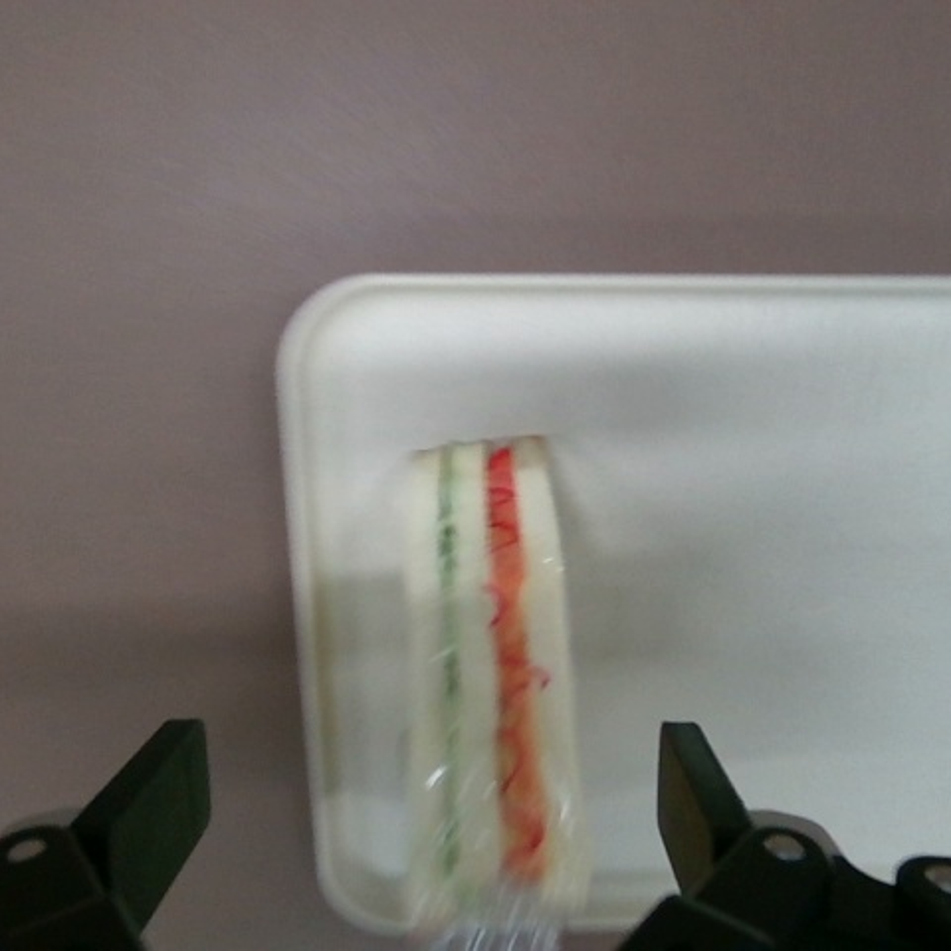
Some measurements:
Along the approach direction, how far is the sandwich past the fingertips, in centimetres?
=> 6.5 cm
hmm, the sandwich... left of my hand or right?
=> right
